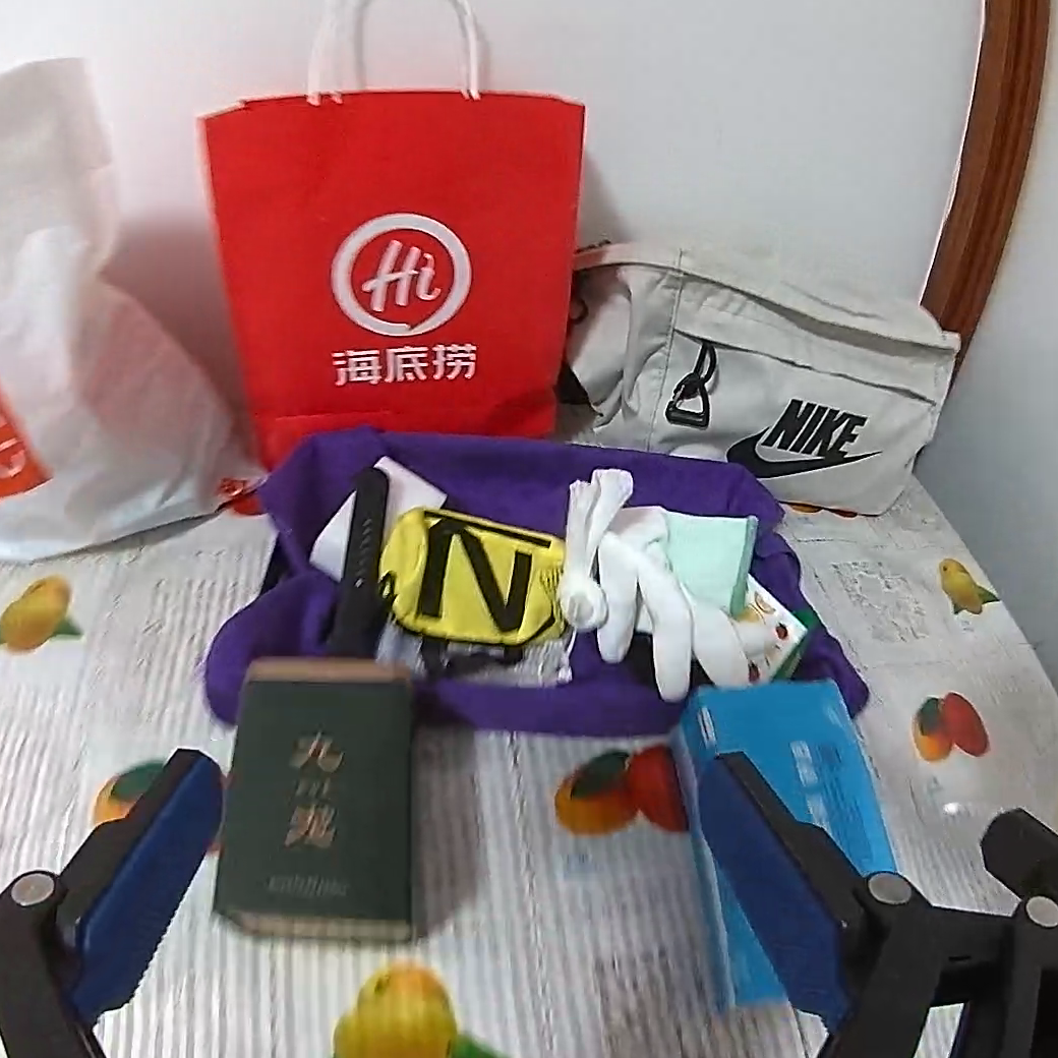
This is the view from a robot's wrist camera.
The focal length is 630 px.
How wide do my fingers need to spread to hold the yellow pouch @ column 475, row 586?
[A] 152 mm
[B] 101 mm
B
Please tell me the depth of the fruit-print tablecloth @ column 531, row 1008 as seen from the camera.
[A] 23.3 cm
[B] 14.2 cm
A
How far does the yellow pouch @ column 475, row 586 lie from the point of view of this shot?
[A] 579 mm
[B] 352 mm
B
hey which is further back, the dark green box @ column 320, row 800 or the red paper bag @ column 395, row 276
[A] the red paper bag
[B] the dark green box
A
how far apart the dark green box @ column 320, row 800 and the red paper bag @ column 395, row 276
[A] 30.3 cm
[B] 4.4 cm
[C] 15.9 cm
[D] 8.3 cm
A
